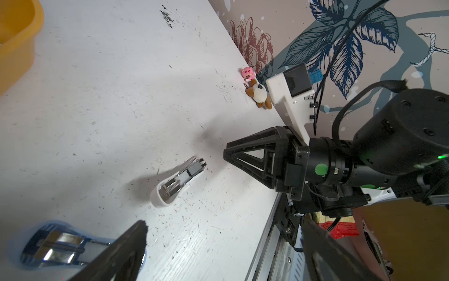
Prompt: From the wrist camera's view, on which side of the gripper, right or left, could another object sit without sharing the white stapler @ (178, 181)'s side?
Response: right

Prompt: In the unaltered camera image, is the blue stapler @ (55, 245) to the right or left of the gripper?
Response: left

Prompt: At a constant speed, which of the white stapler @ (178, 181) or the blue stapler @ (55, 245) would the camera reach later if heading straight for it?
Response: the white stapler

Prompt: After rotating this photo by 360 degrees, is the blue stapler @ (55, 245) to the left or right of the white stapler @ (178, 181)?
Response: left

